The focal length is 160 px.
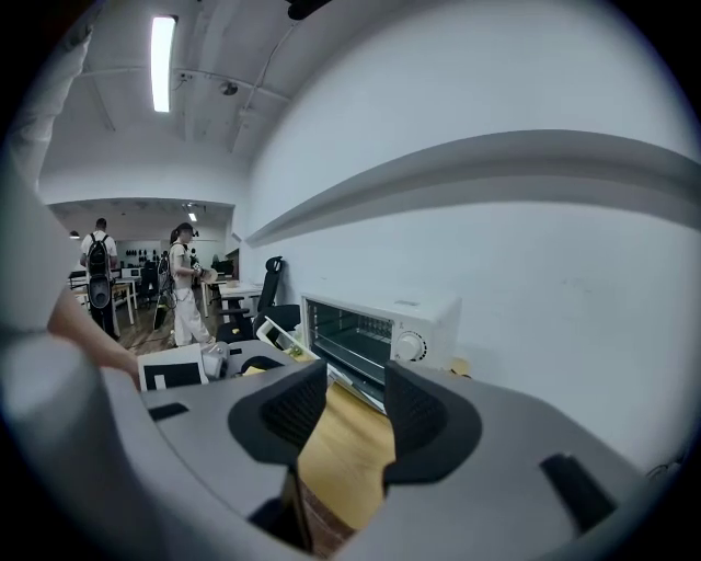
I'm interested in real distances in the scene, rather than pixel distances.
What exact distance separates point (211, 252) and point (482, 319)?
19.400 feet

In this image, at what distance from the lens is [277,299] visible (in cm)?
187.4

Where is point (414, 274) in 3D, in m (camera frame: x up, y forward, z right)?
(0.023, 0.693, 0.263)

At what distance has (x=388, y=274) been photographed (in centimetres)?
78.9

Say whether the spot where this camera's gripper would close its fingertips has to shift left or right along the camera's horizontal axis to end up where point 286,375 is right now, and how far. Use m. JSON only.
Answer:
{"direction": "left", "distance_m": 0.031}

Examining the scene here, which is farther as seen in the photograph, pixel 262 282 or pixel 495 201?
pixel 262 282

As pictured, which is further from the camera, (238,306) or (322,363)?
(238,306)

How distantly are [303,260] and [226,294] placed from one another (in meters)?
1.14

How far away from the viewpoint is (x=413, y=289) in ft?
2.29

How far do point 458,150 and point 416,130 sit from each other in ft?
0.56

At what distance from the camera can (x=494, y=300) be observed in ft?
1.55

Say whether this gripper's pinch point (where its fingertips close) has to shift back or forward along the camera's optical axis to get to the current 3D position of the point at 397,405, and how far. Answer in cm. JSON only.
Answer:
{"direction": "back", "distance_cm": 1.8}

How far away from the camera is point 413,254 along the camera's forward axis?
2.269 feet

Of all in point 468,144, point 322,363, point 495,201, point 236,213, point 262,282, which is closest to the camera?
point 322,363

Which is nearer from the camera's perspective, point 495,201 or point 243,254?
point 495,201

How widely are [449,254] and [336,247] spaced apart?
677 mm

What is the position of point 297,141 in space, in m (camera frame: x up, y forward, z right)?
(1.193, 1.149, -0.487)

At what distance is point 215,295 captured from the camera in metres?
3.95

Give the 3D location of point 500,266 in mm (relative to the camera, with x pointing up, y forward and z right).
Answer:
(44, 459, 501)

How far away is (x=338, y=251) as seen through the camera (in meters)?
1.04

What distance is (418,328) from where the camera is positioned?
256 mm

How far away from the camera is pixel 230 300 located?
1.63m

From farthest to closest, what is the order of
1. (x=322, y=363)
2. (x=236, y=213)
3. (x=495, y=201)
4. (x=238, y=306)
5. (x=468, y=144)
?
1. (x=236, y=213)
2. (x=238, y=306)
3. (x=495, y=201)
4. (x=468, y=144)
5. (x=322, y=363)

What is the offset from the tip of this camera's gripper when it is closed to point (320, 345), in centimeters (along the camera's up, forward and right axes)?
(-16.7, 41.8, -10.4)

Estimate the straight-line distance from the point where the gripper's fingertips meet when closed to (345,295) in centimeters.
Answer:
32.8

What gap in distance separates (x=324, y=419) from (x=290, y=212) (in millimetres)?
1348

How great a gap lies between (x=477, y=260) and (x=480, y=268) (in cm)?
3.4
